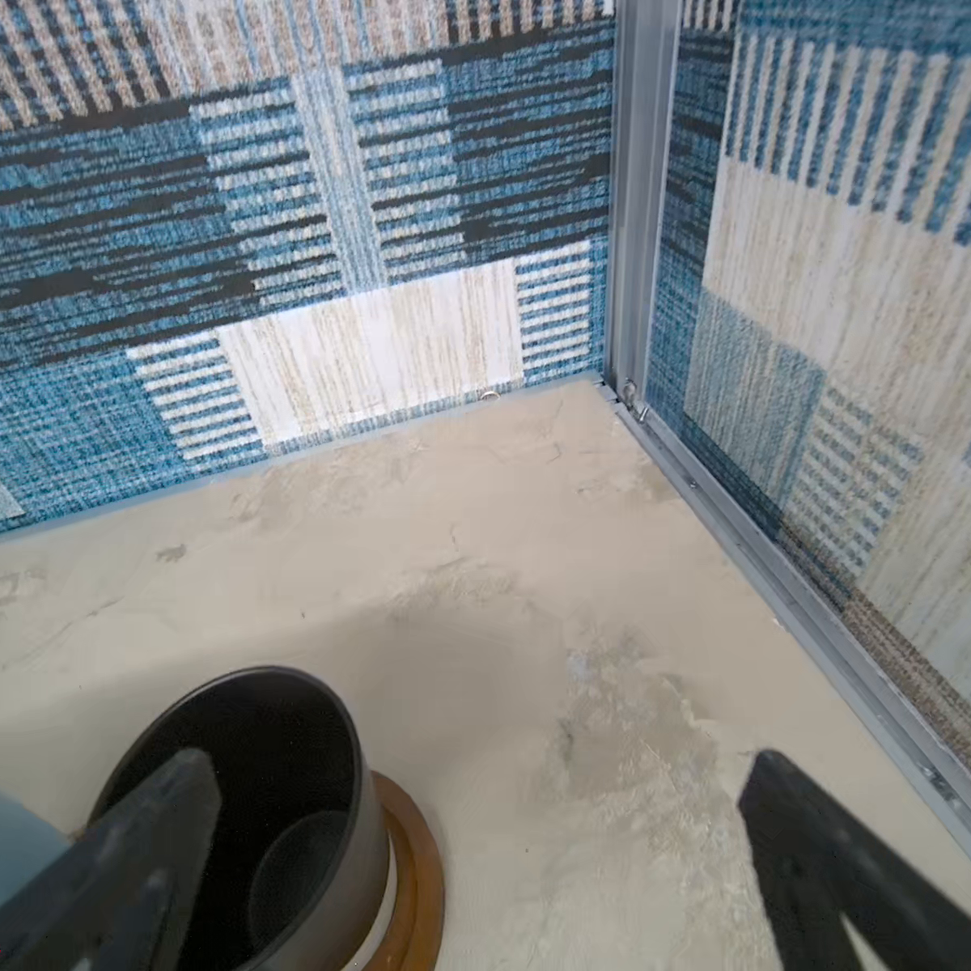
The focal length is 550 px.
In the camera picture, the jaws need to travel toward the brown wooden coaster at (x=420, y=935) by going down.
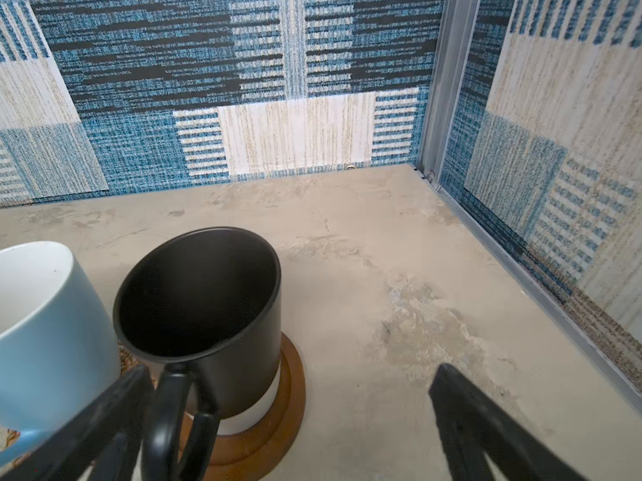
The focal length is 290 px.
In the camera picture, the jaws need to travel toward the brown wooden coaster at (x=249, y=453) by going down.
